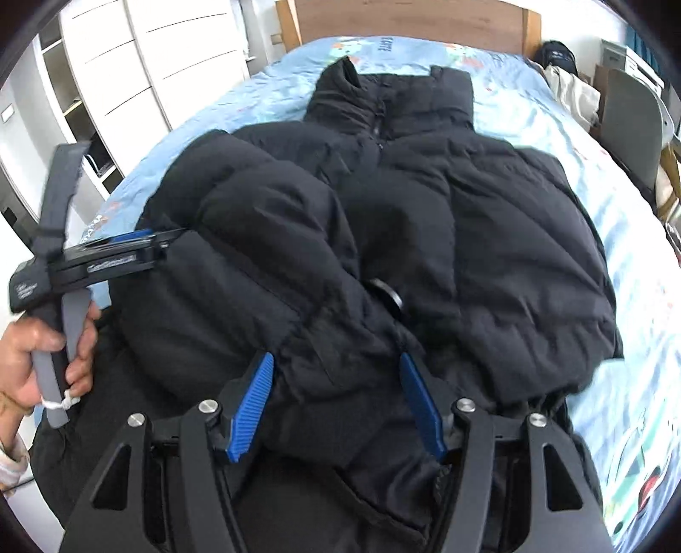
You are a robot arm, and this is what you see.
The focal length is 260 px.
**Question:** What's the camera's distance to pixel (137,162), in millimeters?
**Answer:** 822

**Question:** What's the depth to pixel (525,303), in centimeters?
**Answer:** 11.1

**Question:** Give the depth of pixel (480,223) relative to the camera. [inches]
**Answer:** 5.0

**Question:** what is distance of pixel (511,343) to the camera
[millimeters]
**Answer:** 103

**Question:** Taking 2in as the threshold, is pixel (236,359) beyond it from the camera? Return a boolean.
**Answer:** true

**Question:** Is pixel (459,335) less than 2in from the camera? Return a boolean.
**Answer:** false

